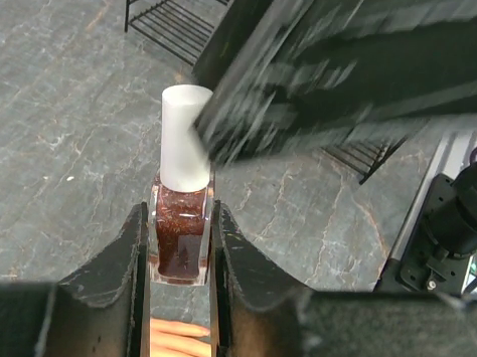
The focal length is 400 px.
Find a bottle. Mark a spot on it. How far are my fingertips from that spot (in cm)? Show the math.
Where the fingertips would meet: at (184, 213), depth ≈ 14.9 cm
Bottle: at (181, 200), depth ≈ 12.1 cm
Forward = object depth − fingertip depth = 12.1 − 14.9 = -2.8 cm
Right of the fingertips ≈ -0.1 cm
Down from the fingertips ≈ -0.7 cm
Straight-line distance = √(forward² + right² + down²) = √((-2.8)² + (-0.1)² + (-0.7)²) = 2.9 cm
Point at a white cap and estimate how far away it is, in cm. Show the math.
Pixel: (184, 157)
Edge pixels: (184, 192), (187, 85)
Span in pixels = √((187 − 184)² + (192 − 85)²) = 107 px
Real span ≈ 3.2 cm
Depth = focal length × real span / span in pixels = 400 × 3.2 / 107 = 12.0 cm
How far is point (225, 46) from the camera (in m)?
0.11
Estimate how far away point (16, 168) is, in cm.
45.6
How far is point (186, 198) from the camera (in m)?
0.12
